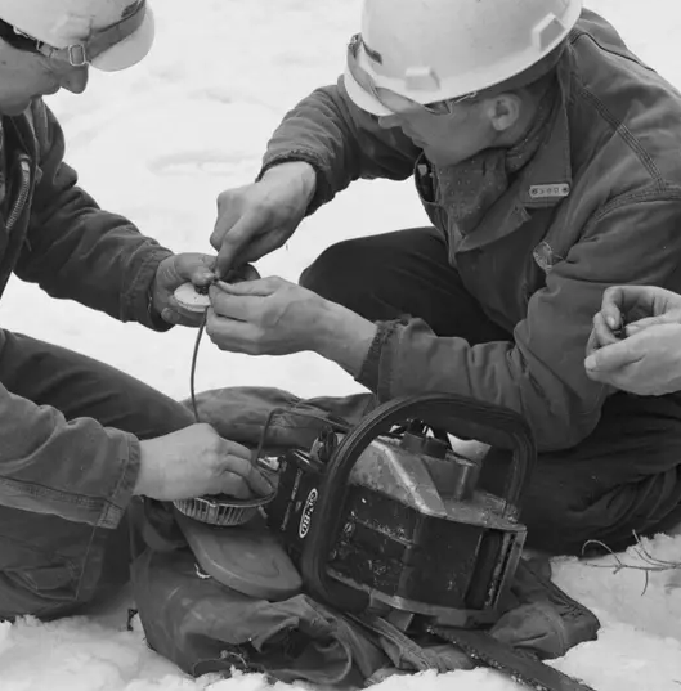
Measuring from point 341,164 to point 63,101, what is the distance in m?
2.77

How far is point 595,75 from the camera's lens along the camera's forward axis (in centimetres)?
332

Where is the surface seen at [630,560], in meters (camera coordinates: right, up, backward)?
(0.60, -0.44, -3.48)

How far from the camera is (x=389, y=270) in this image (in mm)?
3846

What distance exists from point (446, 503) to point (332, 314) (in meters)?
0.44

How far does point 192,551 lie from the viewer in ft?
10.7

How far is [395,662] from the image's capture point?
3083 millimetres

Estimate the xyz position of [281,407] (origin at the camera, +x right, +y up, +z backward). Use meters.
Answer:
(-0.12, -0.13, -3.58)

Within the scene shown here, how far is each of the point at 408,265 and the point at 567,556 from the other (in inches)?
30.6

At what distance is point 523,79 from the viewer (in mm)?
3232

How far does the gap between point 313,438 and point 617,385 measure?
703mm

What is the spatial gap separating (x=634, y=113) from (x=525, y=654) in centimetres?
107

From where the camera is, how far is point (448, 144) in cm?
333

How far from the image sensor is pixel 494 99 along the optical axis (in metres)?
3.25

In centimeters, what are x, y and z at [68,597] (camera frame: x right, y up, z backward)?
(-52, -48, -332)

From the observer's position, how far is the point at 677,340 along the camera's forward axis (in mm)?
2961

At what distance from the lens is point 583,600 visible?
11.1 ft

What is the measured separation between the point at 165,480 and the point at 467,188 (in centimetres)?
87

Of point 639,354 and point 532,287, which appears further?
point 532,287
